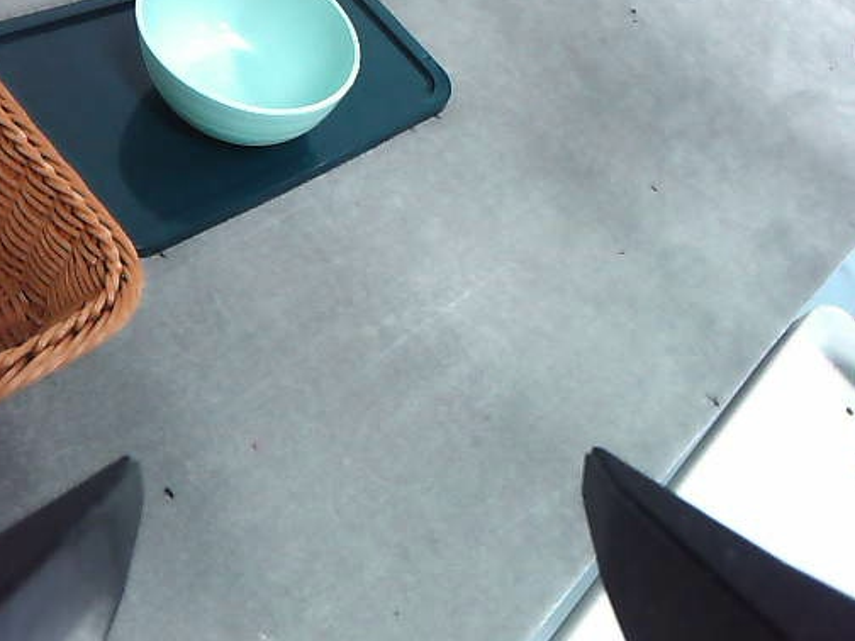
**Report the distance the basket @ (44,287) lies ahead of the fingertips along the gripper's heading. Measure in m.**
0.216 meters

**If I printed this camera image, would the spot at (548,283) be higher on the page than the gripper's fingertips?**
Yes

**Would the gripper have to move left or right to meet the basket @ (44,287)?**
Left

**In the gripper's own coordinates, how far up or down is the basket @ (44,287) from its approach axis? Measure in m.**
0.048 meters down

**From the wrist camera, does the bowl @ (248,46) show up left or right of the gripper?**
Left

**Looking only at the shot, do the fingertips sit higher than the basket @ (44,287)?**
No

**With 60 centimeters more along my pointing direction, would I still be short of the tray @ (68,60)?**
No

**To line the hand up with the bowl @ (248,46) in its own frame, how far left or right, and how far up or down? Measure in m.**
0.073 meters left, 0.045 meters up

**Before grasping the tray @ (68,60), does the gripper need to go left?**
Yes

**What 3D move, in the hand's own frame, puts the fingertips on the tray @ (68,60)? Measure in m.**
0.169 meters left, 0.040 meters up, 0.350 meters forward

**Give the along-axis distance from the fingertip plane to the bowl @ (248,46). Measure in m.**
0.392 meters

